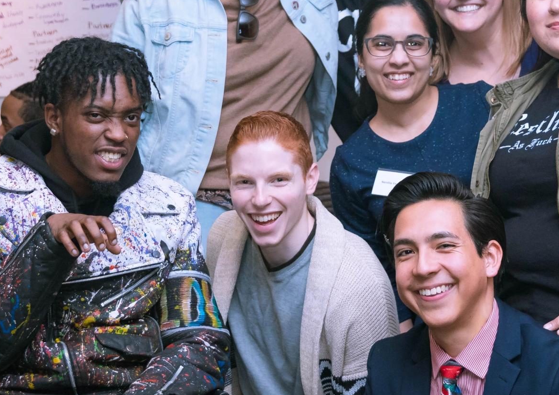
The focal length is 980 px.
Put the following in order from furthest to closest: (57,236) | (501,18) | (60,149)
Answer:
1. (501,18)
2. (60,149)
3. (57,236)

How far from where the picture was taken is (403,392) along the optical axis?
1.84m

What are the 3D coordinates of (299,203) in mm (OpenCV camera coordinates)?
(45, 14, 2174)

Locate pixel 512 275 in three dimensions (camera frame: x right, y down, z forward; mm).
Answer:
(489, 162, 2056)

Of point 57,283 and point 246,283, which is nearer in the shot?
point 57,283

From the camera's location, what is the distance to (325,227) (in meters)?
2.24

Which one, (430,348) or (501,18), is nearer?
(430,348)

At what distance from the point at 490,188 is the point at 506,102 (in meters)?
0.24

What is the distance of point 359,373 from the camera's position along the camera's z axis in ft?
6.90

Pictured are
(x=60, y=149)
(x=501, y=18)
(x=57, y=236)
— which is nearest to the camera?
(x=57, y=236)

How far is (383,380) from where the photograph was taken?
74.1 inches

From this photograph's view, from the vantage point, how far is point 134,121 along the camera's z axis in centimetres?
211

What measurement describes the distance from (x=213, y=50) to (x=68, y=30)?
8.08 ft

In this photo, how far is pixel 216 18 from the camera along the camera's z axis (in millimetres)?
2799

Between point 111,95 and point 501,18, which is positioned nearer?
point 111,95

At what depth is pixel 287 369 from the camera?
7.25 feet

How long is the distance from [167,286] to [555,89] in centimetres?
93

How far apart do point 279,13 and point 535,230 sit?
116cm

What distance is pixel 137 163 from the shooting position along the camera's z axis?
2.14m

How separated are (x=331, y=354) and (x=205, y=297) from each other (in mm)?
306

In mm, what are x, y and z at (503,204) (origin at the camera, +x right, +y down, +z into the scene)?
(476, 16, 2082)

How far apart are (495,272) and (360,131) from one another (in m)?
0.77

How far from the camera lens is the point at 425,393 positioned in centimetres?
182
